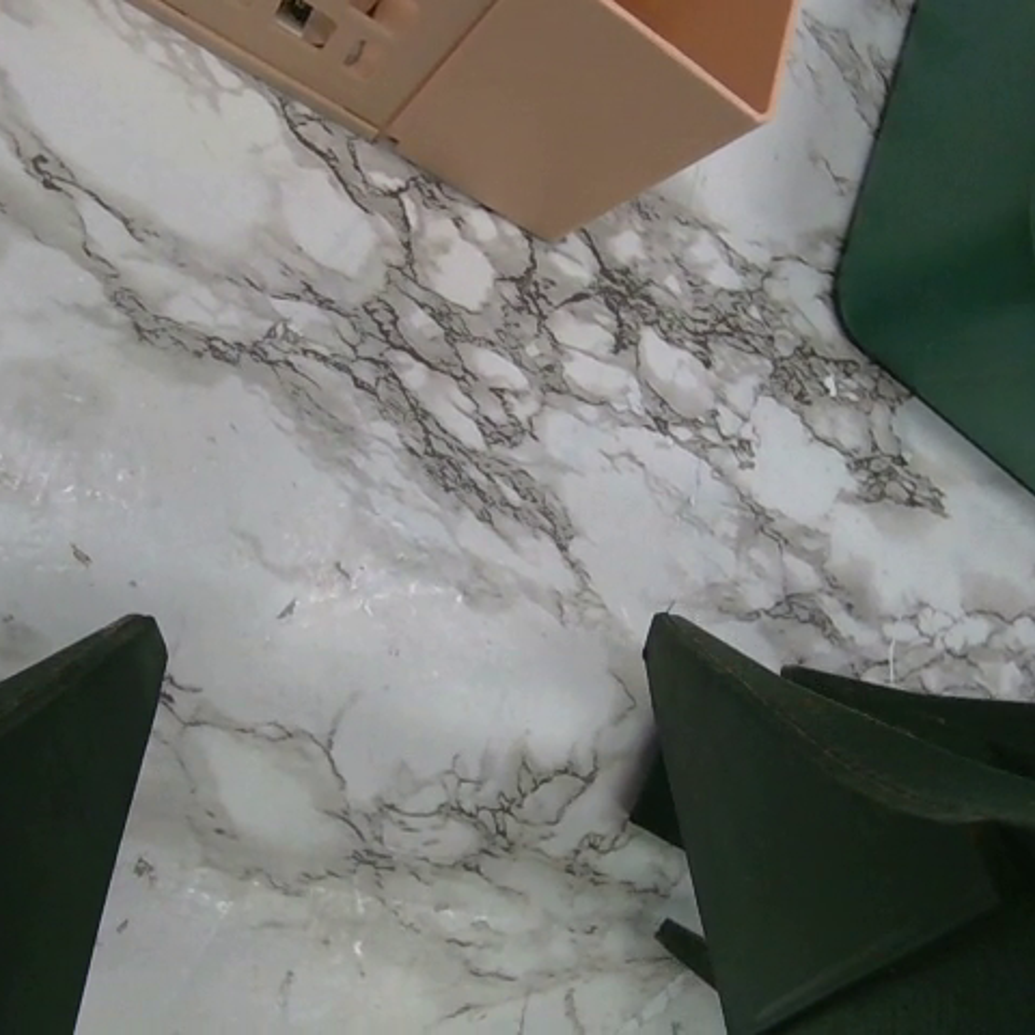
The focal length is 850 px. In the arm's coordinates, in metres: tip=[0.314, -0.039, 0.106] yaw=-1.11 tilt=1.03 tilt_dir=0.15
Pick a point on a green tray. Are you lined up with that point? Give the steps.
Green tray: pixel (984, 257)
Where the gripper would land if lowered vertically: (258, 621)
Gap right in the image ≈ 0.225 m
Gap up in the image ≈ 0.121 m
Image right, in the arm's axes = (cos(yaw), sin(yaw)) = (cos(-1.11), sin(-1.11)) = (0.445, -0.896)
Image up, in the arm's axes = (-sin(yaw), cos(yaw)) = (0.896, 0.445)
Move = gap right * image right + gap up * image up = 0.225 * (0.445, -0.896) + 0.121 * (0.896, 0.445) = (0.209, -0.148) m
Goal = tip + move = (0.314, -0.039) + (0.209, -0.148) = (0.523, -0.187) m
Length of the move = sqrt(0.209^2 + (-0.148)^2) = 0.256 m
Lined up (within 0.02 m)? 0.256 >= 0.02, so no
